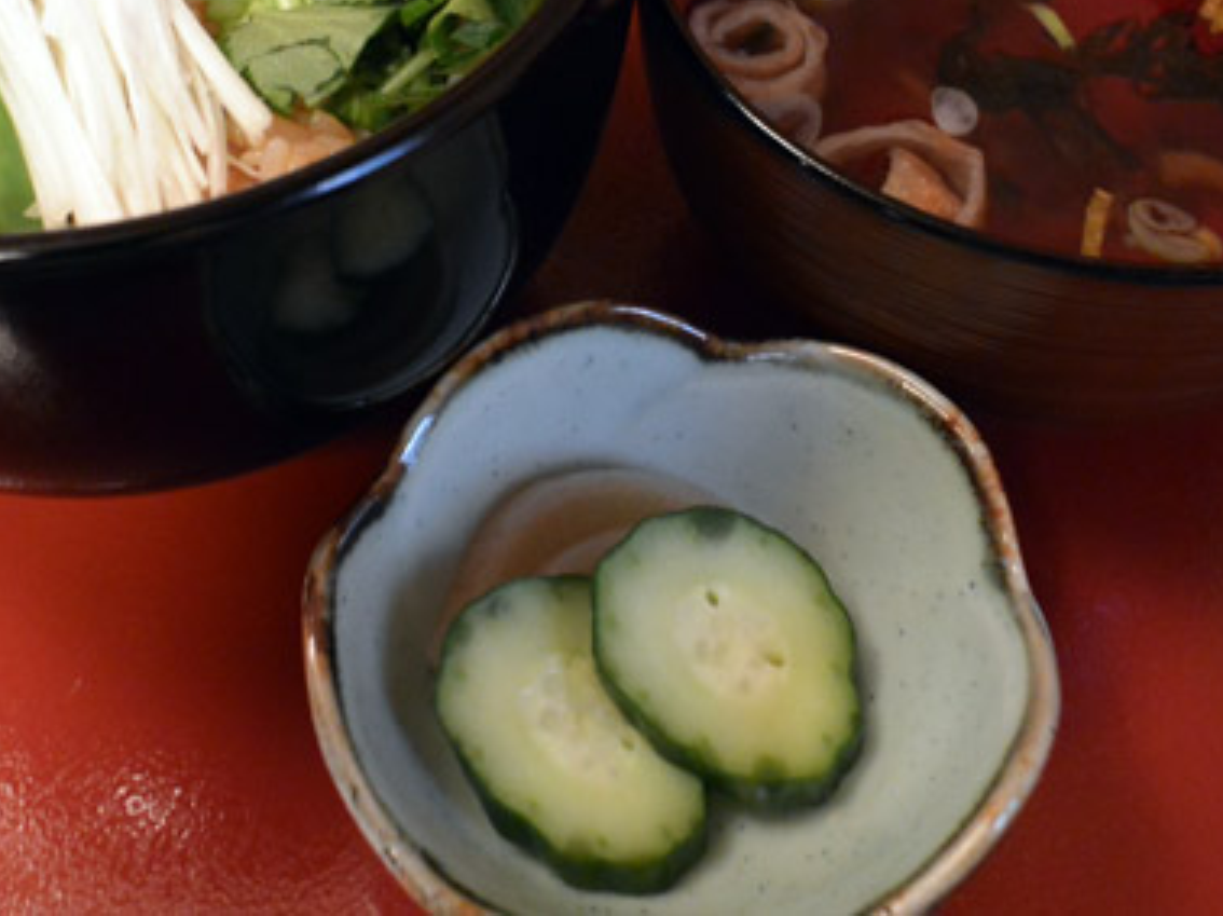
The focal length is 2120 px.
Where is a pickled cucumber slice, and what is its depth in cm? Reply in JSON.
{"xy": [561, 742], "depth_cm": 21.6}
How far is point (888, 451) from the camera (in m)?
0.24
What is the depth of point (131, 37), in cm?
24.8
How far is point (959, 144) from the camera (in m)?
0.27
